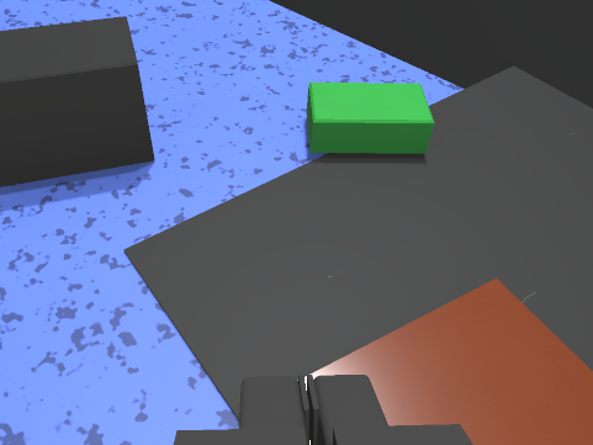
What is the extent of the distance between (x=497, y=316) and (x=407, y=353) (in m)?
0.038

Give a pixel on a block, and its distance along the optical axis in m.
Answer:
(368, 118), 0.251 m

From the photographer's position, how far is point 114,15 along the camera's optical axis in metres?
0.351

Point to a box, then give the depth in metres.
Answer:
(49, 100), 0.215 metres

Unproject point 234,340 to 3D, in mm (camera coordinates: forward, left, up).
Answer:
(191, 22, -42)

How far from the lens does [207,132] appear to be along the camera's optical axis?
27.3 centimetres

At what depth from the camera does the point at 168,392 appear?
17.8 cm

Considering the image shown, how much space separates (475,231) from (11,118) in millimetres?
199

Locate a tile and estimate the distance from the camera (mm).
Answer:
[512, 407], 176 mm

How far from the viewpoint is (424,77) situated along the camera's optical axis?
31.7 cm

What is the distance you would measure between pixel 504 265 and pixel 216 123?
0.501ft

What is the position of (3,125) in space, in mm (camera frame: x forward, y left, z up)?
(216, 121, 40)

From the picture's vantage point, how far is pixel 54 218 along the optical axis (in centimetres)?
22.7

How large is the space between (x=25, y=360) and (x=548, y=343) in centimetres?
18.1

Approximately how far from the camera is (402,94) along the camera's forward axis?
0.266m

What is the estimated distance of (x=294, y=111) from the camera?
288 millimetres

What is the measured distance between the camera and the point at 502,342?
7.55 inches
